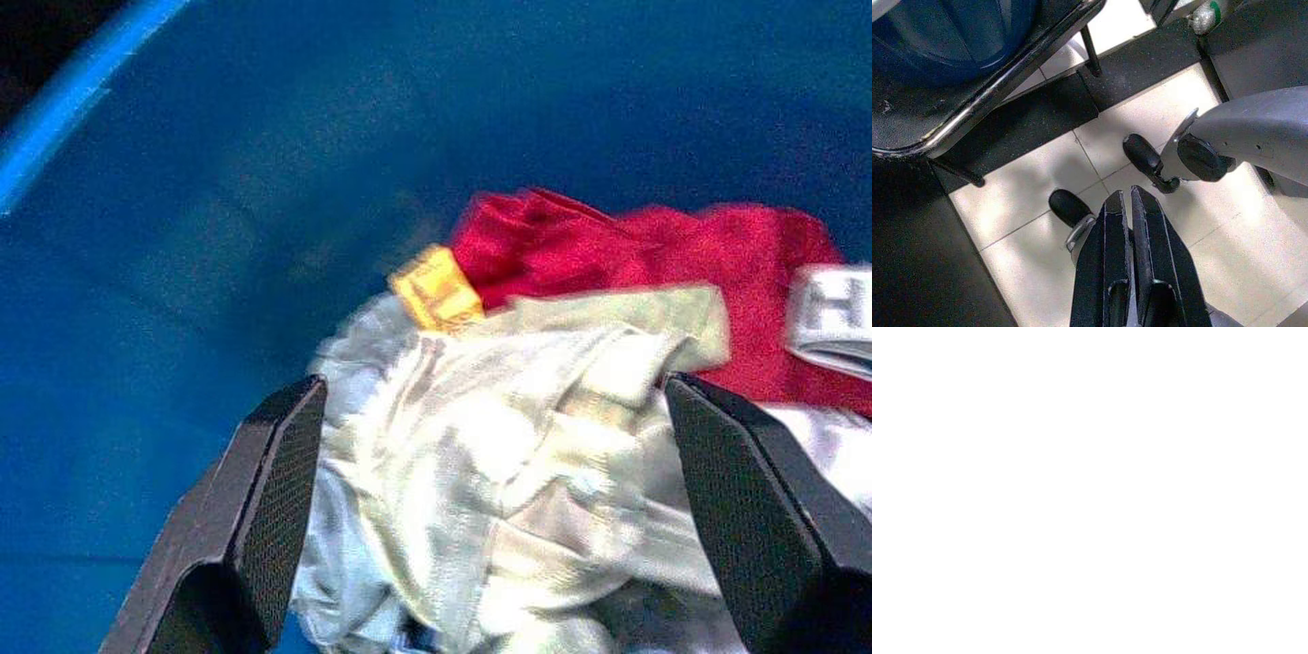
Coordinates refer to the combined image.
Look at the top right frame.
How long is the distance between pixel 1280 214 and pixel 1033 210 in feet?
2.304

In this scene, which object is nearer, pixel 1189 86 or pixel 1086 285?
pixel 1086 285

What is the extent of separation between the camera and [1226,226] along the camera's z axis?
763 mm

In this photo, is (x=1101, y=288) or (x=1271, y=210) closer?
(x=1101, y=288)

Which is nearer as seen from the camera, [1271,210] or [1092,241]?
[1092,241]

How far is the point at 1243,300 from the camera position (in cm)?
75.5

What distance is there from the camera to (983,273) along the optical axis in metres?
0.639

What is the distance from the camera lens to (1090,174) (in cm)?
70.4

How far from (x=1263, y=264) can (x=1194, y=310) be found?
0.884 m

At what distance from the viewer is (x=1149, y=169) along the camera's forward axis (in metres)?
0.689

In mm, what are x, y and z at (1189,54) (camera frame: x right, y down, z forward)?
(262, -299, 752)

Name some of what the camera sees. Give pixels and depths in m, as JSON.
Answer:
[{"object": "floor", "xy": [1023, 198], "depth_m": 0.670}]

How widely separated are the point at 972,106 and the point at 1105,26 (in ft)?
1.566

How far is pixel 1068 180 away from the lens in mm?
689

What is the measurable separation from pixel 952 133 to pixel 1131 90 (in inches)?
20.39

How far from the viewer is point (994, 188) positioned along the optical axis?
2.155 feet

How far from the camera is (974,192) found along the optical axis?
65.0 cm

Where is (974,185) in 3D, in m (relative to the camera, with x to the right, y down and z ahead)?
(-0.279, 0.051, 0.648)
